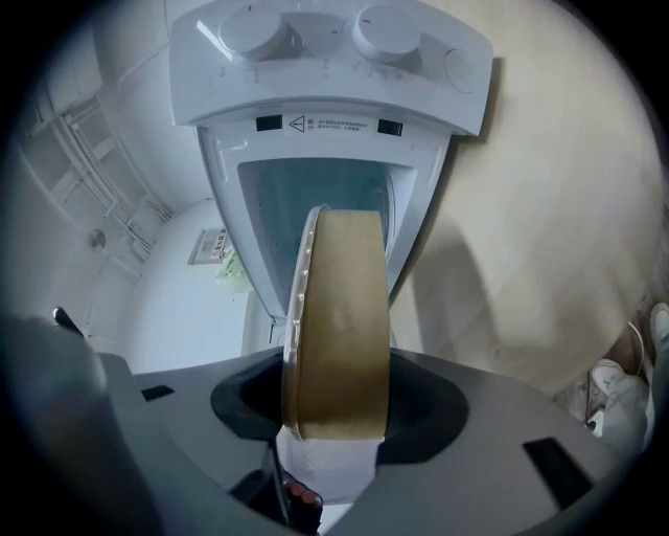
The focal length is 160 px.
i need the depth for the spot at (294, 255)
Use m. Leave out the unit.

0.442

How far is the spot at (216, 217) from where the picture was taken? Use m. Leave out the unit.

1.492

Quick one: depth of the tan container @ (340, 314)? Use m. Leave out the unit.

0.083

